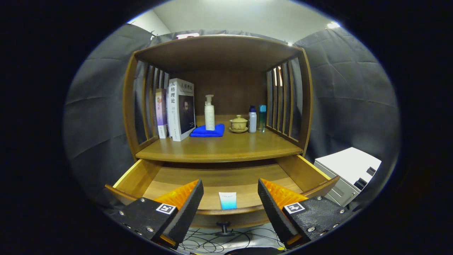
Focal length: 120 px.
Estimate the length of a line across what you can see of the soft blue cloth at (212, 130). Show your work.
Real size ~ 13.4 cm
Opposite edges: (193, 130), (224, 130)
Apparent size = 224 - 193 = 31 px
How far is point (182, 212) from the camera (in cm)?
6.6
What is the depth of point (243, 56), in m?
0.356
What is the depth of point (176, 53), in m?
0.274
